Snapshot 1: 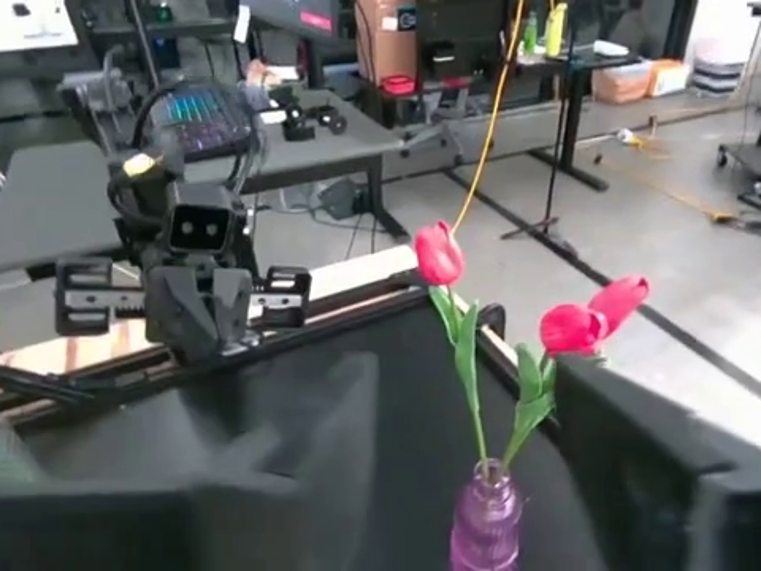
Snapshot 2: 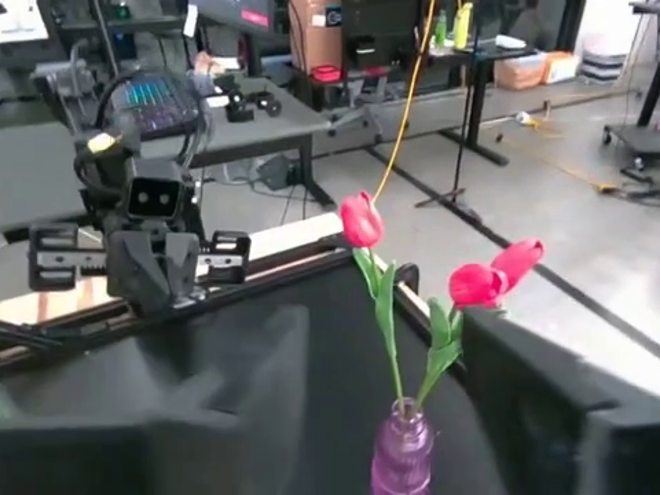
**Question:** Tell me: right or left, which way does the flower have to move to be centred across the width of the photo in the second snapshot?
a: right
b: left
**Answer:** b

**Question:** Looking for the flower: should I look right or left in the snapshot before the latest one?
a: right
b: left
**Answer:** a

